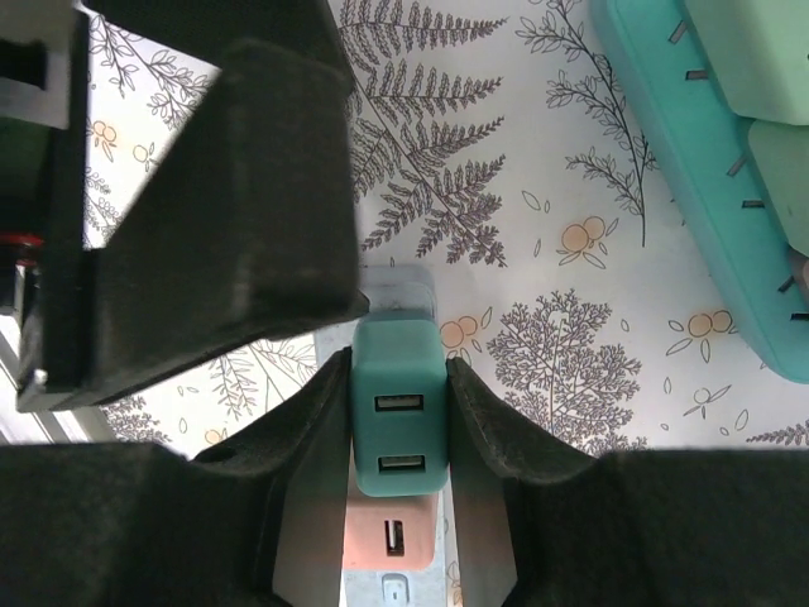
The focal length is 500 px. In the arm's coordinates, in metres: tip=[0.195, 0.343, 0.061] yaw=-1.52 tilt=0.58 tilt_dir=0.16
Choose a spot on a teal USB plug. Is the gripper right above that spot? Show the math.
Teal USB plug: pixel (397, 417)
Going straight down, the gripper lands at: (401, 365)
Error right in the picture ≈ 0.002 m
Error up in the picture ≈ -0.004 m
Picture right, in the arm's axes = (cos(yaw), sin(yaw)) = (cos(-1.52), sin(-1.52)) = (0.051, -0.999)
Picture up, in the arm's axes = (-sin(yaw), cos(yaw)) = (0.999, 0.051)
Move = error right × picture right + error up × picture up = 0.002 × (0.051, -0.999) + (-0.004) × (0.999, 0.051) = (-0.004, -0.002) m
Target = tip + move = (0.195, 0.343) + (-0.004, -0.002) = (0.191, 0.341) m
Length of the move = √((-0.004)² + (-0.002)²) = 0.004 m
Lined up (within 0.02 m)? 0.004 < 0.02, so yes
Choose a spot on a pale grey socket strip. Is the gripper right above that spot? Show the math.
Pale grey socket strip: pixel (402, 288)
Going straight down, the gripper lands at: (401, 365)
Error right in the picture ≈ -0.001 m
Error up in the picture ≈ 0.016 m
Picture right, in the arm's axes = (cos(yaw), sin(yaw)) = (cos(-1.52), sin(-1.52)) = (0.051, -0.999)
Picture up, in the arm's axes = (-sin(yaw), cos(yaw)) = (0.999, 0.051)
Move = error right × picture right + error up × picture up = -0.001 × (0.051, -0.999) + 0.016 × (0.999, 0.051) = (0.016, 0.002) m
Target = tip + move = (0.195, 0.343) + (0.016, 0.002) = (0.211, 0.345) m
Length of the move = √(0.016² + 0.002²) = 0.016 m
Lined up (within 0.02 m)? 0.016 < 0.02, so yes
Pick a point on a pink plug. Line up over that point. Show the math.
Pink plug: pixel (393, 531)
Going straight down, the gripper lands at: (401, 365)
Error right in the picture ≈ 0.000 m
Error up in the picture ≈ -0.042 m
Picture right, in the arm's axes = (cos(yaw), sin(yaw)) = (cos(-1.52), sin(-1.52)) = (0.051, -0.999)
Picture up, in the arm's axes = (-sin(yaw), cos(yaw)) = (0.999, 0.051)
Move = error right × picture right + error up × picture up = 0.000 × (0.051, -0.999) + (-0.042) × (0.999, 0.051) = (-0.042, -0.002) m
Target = tip + move = (0.195, 0.343) + (-0.042, -0.002) = (0.153, 0.341) m
Length of the move = √((-0.042)² + (-0.002)²) = 0.042 m
Lined up to begin with (within 0.02 m)? 0.042 ≥ 0.02, so no
